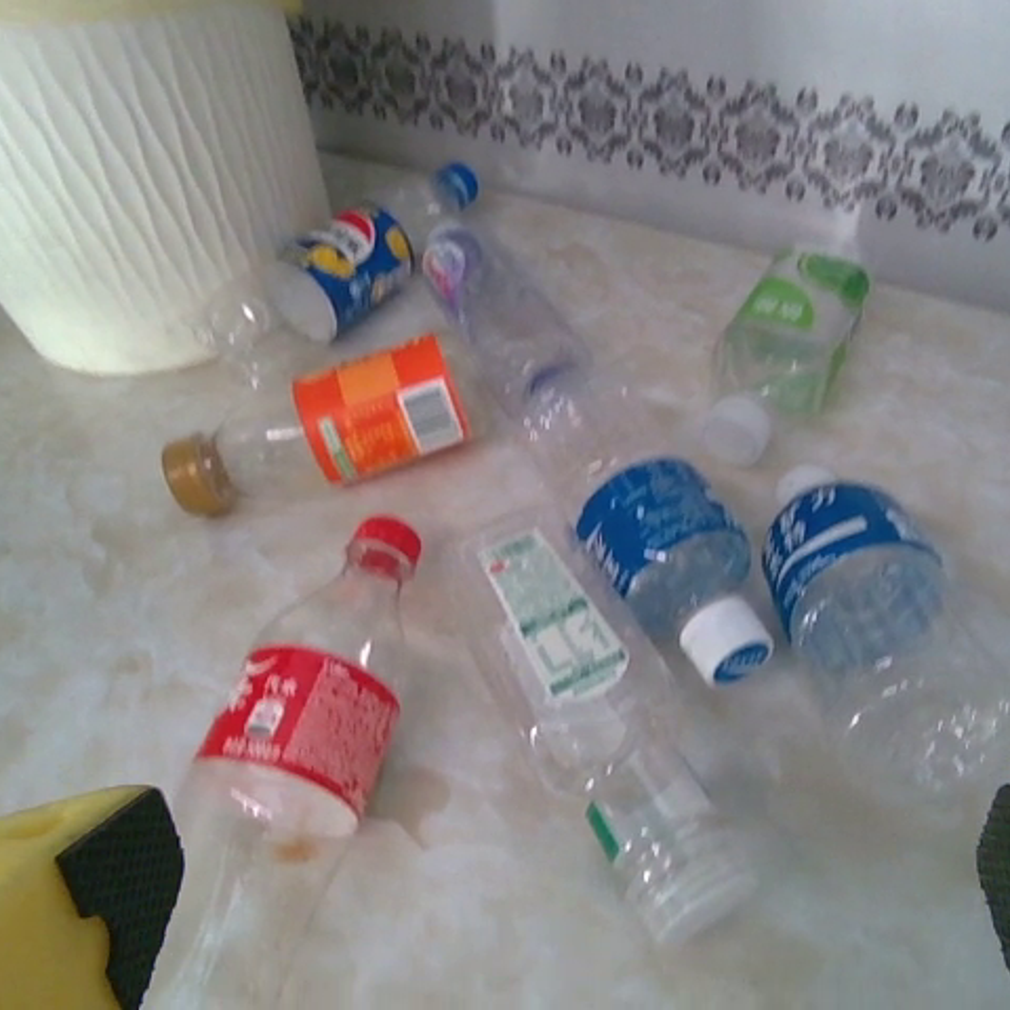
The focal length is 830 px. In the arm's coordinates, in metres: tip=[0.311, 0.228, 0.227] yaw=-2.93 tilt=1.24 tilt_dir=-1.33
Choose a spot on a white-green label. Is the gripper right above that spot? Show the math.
White-green label: pixel (573, 651)
Going straight down, the gripper lands: below the picture
Offset right in the picture ≈ -0.014 m
Offset up in the picture ≈ 0.131 m
Picture right, in the arm's axes = (cos(yaw), sin(yaw)) = (cos(-2.93), sin(-2.93)) = (-0.978, -0.210)
Picture up, in the arm's axes = (-sin(yaw), cos(yaw)) = (0.210, -0.978)
Move = offset right × picture right + offset up × picture up = -0.014 × (-0.978, -0.210) + 0.131 × (0.210, -0.978) = (0.041, -0.125) m
Target = tip + move = (0.311, 0.228) + (0.041, -0.125) = (0.352, 0.103) m
Distance to move = √(0.041² + (-0.125)²) = 0.132 m
Lined up (within 0.02 m)? 0.132 ≥ 0.02, so no
